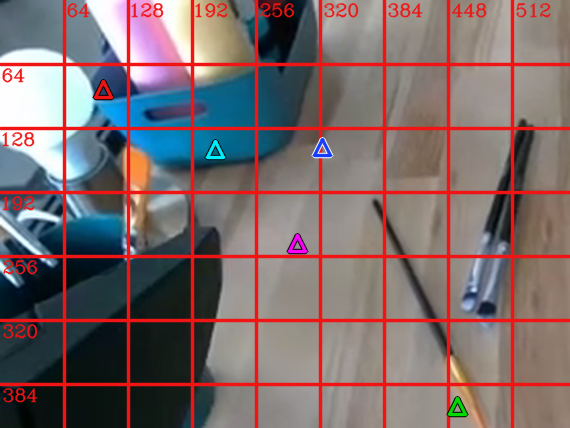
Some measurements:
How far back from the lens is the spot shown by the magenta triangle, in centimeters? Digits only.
42.6
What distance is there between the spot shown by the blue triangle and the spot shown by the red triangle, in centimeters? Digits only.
16.2
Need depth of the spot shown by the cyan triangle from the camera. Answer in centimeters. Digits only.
49.3
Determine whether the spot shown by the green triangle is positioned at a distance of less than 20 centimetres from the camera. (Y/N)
N
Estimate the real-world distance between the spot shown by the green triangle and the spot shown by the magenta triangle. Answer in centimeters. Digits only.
15.4
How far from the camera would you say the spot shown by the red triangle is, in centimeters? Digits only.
49.8
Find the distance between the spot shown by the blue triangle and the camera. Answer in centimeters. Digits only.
49.0
